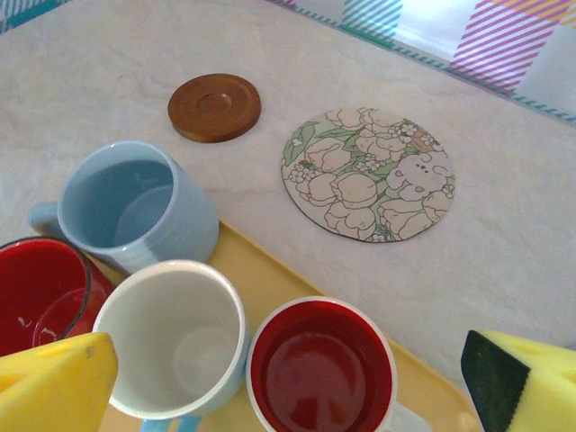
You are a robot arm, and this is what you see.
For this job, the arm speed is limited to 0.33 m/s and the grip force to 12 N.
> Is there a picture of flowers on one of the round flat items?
Yes, one of them has flowers drawn on it.
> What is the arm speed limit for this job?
The arm speed limit is 0.33 m/s.
> Let's figure out how wide the brown coaster near (214, 107) is. Spell it out.
eleven centimetres
> Which has more distance from the camera: the blue cup near (130, 202) or the brown coaster near (214, 107)?
the brown coaster
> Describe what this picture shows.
Several cups in red, white and light blue sit on a yellow tray, with a round brown coaster and a round floral coaster nearby on a pale surface, and yellow gripper fingers at the edges.
> width of the floral coaster near (369, 172)? Spell it out.
eighteen centimetres
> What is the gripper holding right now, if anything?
The gripper is not holding anything.
